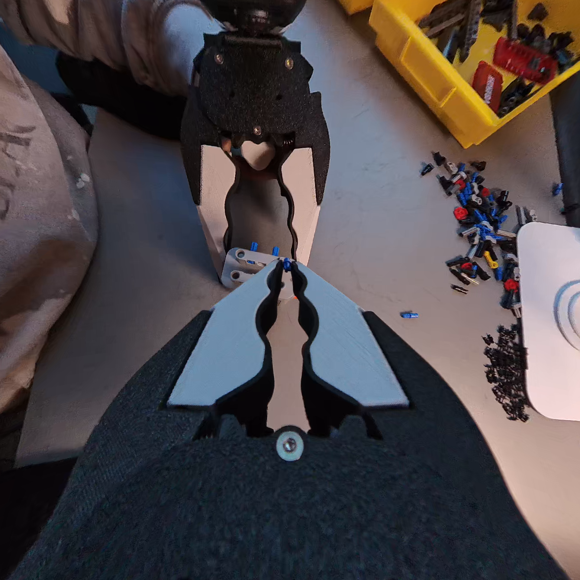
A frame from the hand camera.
In the actual world, the surface at <424, 409> is how far from the surface at <559, 210>?
16.5 inches
In the actual world, the surface at <73, 100> is how far from the surface at <567, 165>?
25.8 inches
In the actual world, the surface at <468, 334> is how far from the surface at <231, 446>?
12.1 inches
Of the two, the surface at <231, 446> and the surface at <73, 100>, which is closest to the camera?
the surface at <231, 446>
Which lies at the greater depth: the surface at <424, 409> or the surface at <567, 165>?
the surface at <567, 165>
Tell me: the surface at <559, 210> or the surface at <204, 78>, which is nearer the camera?
the surface at <204, 78>
If I'm looking through this camera, how far away is the surface at <468, 334>?
10.7 inches
